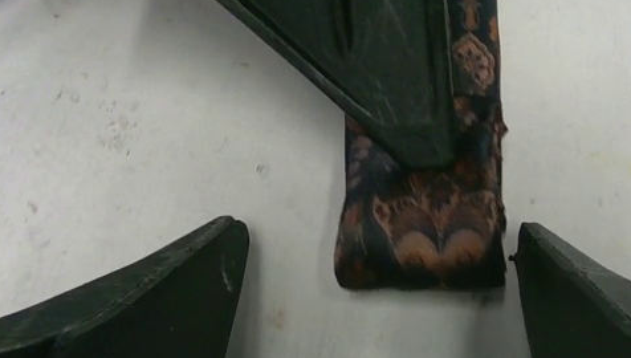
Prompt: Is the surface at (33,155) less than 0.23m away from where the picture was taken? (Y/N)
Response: Y

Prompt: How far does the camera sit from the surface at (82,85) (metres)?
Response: Roughly 0.189m

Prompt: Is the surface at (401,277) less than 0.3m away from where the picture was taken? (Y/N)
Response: Y

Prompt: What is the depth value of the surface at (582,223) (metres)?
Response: Roughly 0.146m

